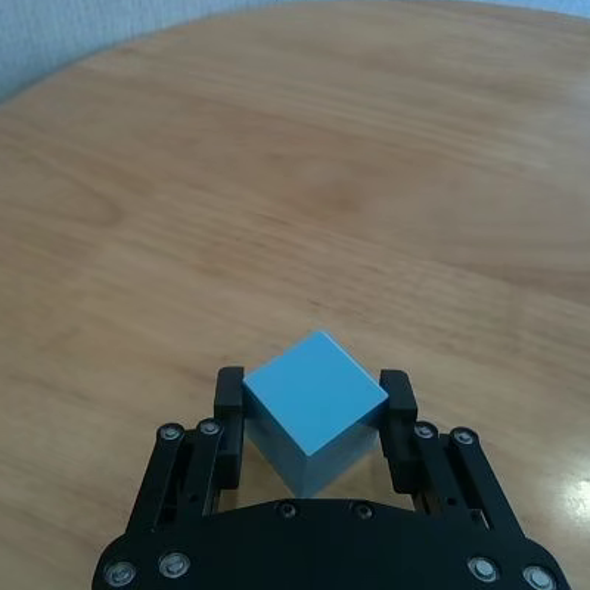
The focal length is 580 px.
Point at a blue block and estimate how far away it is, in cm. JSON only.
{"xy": [314, 403], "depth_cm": 16.0}
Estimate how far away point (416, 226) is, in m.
0.261
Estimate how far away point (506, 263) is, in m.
0.247
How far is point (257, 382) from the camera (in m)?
0.164
